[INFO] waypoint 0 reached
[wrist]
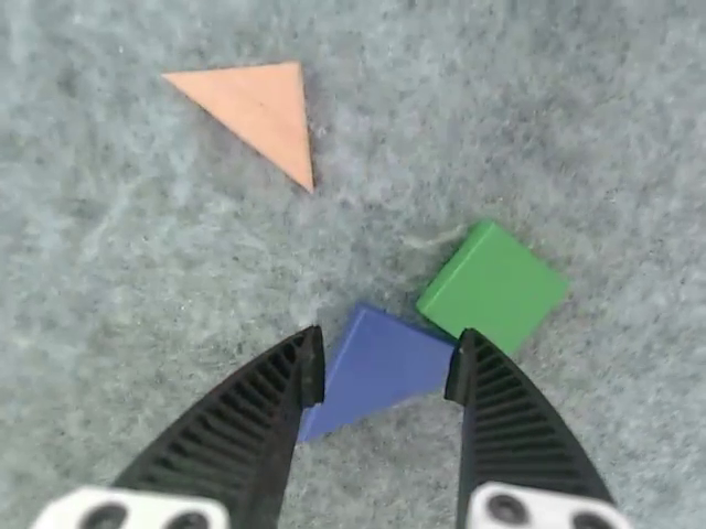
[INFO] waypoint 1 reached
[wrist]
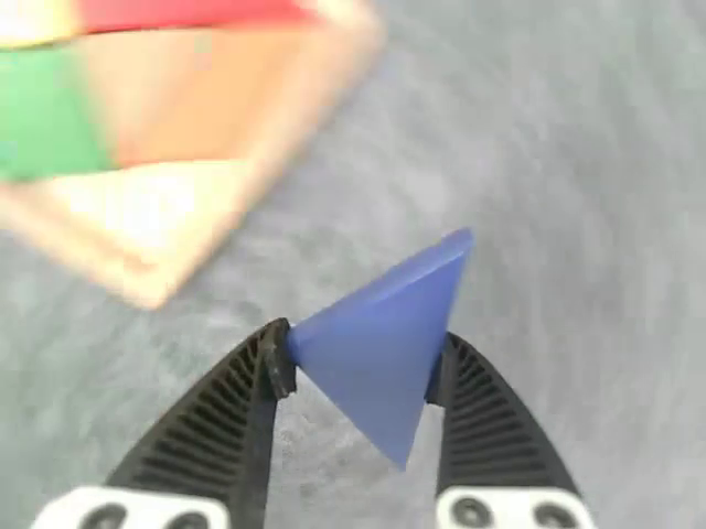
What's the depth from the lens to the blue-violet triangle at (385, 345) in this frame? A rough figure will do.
0.12m.

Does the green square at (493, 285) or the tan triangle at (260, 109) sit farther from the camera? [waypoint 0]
The green square.

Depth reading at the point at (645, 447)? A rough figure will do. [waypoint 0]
0.20m.

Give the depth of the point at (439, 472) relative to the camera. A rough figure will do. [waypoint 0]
0.18m.

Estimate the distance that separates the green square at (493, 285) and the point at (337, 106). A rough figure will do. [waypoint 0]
0.07m.

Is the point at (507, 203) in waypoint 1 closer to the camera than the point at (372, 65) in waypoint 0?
No.

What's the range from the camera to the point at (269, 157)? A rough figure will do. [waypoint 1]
0.17m.

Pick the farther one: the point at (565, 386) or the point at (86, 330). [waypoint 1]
The point at (565, 386).

